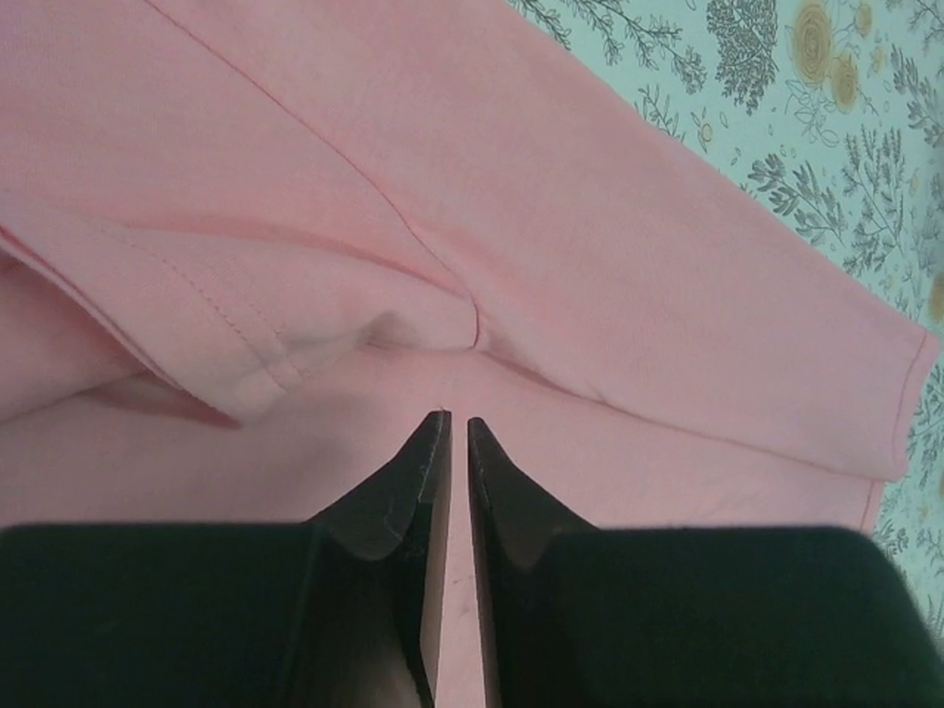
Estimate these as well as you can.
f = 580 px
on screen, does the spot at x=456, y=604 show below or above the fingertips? below
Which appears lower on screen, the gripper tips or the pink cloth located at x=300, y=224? the gripper tips
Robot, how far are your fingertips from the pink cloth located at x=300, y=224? about 0.069 meters
